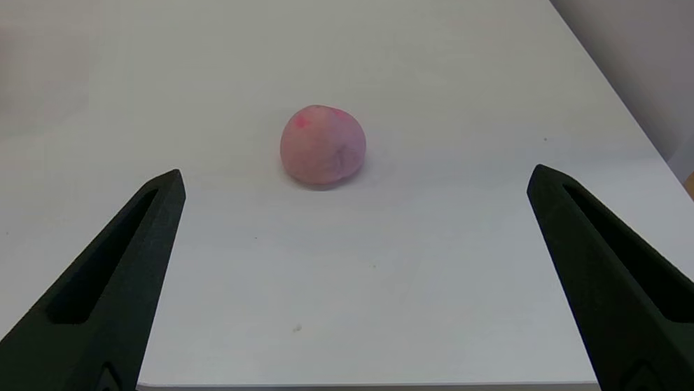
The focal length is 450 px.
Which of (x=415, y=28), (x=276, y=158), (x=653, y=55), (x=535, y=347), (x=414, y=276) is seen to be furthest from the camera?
(x=415, y=28)

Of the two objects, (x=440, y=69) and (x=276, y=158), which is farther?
(x=440, y=69)

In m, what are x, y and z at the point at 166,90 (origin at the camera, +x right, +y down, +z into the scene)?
(-0.170, -0.099, 0.412)

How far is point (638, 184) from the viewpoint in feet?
1.124

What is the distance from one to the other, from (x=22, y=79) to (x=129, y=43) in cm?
11.0

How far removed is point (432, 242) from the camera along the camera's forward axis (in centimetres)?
30.0

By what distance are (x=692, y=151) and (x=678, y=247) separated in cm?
10.5

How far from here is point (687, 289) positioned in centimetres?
8.6

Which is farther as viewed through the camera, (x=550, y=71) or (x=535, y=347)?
(x=550, y=71)

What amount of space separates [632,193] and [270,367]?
27.9cm

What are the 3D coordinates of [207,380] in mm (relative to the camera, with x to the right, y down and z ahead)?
(-74, 97, 231)

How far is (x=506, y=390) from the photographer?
0.793 ft

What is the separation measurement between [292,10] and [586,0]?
32.5 centimetres

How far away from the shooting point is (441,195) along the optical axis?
329 mm

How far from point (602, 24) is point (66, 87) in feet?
1.764

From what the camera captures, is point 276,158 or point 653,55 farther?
point 653,55

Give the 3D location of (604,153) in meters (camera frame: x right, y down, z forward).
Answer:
(0.198, -0.032, 0.365)

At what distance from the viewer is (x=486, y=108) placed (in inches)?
15.82

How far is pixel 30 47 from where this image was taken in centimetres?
46.2

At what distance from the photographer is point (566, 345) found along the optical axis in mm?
253

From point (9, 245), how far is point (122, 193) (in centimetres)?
8.0

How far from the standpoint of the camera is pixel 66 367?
0.063 metres

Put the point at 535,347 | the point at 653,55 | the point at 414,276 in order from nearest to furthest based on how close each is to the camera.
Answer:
1. the point at 535,347
2. the point at 414,276
3. the point at 653,55
